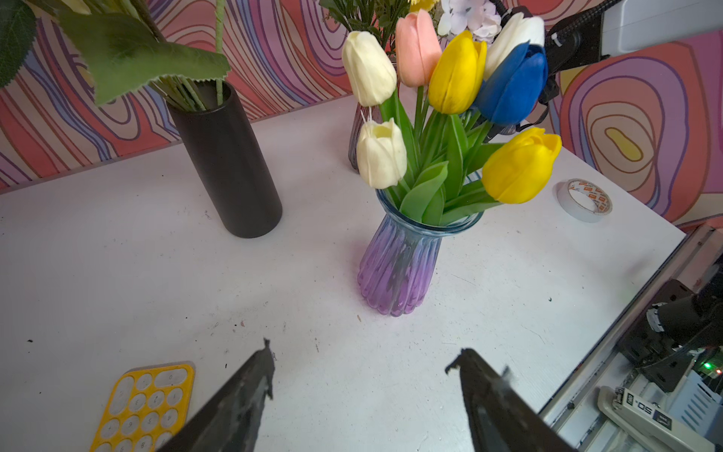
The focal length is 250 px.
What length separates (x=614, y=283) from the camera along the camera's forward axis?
1.426 feet

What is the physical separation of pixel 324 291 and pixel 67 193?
0.491 m

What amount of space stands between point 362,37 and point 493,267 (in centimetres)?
39.7

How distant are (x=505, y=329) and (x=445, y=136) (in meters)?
0.318

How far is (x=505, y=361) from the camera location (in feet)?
1.161

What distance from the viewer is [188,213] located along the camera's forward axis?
442 mm

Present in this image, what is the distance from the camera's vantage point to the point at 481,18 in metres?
0.279

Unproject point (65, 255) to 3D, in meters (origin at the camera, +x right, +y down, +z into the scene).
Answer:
(-0.455, 0.048, 0.385)

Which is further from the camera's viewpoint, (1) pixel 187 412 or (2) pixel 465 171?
(1) pixel 187 412

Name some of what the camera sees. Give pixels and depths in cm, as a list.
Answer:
- blue tulip [513, 86]: 14.7 cm
- yellow tulip [520, 165]: 14.0 cm
- purple vase [398, 269]: 28.8 cm

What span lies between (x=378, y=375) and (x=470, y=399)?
0.280m

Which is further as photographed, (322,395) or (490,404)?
(322,395)

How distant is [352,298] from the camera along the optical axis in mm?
384

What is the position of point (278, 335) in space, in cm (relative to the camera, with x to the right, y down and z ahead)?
(-11.7, 14.6, 34.8)

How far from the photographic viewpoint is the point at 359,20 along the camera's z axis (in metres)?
0.316

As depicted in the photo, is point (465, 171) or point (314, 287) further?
point (314, 287)

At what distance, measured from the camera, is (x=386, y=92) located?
17.8 centimetres

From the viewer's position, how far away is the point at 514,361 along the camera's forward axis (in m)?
0.355
